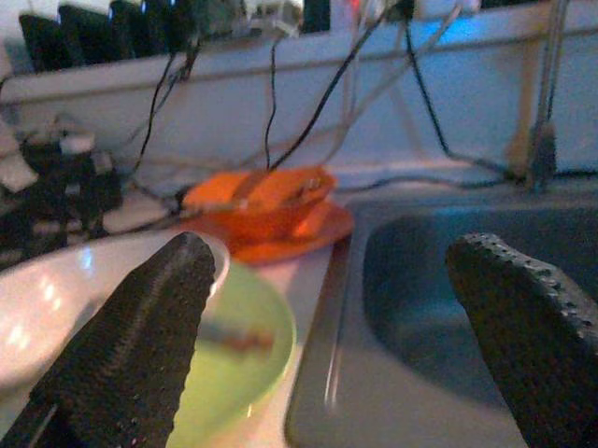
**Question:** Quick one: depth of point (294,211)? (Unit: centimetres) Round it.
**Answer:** approximately 41 cm

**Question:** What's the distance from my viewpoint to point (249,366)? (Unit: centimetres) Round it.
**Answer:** approximately 24 cm

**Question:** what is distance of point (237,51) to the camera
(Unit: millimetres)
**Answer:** approximately 555 mm

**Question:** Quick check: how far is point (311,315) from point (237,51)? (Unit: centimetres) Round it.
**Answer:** approximately 43 cm

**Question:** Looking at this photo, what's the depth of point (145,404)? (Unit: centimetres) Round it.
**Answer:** approximately 7 cm

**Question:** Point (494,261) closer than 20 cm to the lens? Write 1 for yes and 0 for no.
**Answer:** 1

